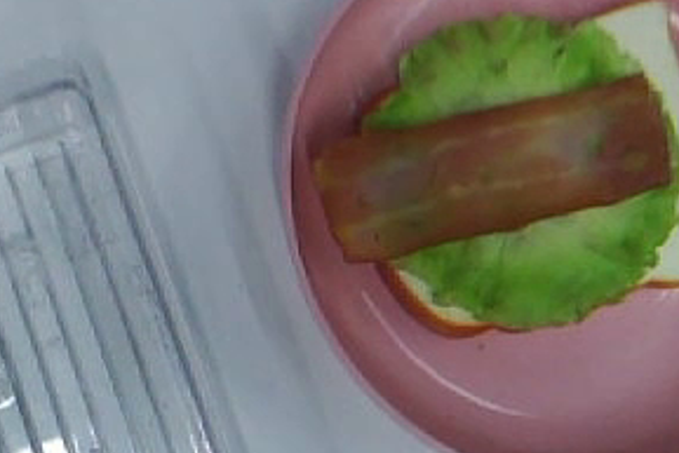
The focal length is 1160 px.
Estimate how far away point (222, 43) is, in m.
0.449
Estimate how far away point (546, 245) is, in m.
0.419
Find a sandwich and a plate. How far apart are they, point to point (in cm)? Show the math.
Sandwich: pixel (532, 181), depth ≈ 41.3 cm
Plate: pixel (626, 395), depth ≈ 43.6 cm
Difference in the image plane ≈ 9.0 cm
Depth difference = 43.6 − 41.3 = 2.3 cm
Straight-line distance = √(difference in the image plane² + depth difference²) = √(9.0² + 2.3²) = 9.3 cm
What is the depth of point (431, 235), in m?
0.412
